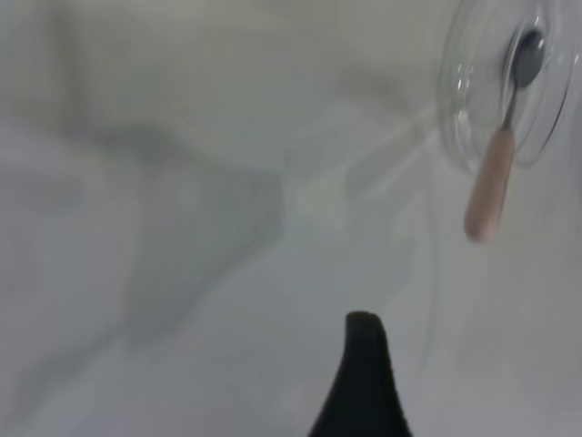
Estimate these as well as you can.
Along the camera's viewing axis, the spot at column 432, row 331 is 30 centimetres out.
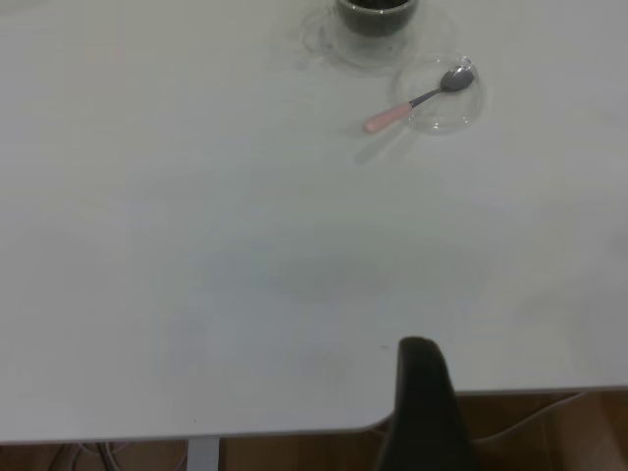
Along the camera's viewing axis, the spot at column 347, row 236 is 51 centimetres out.
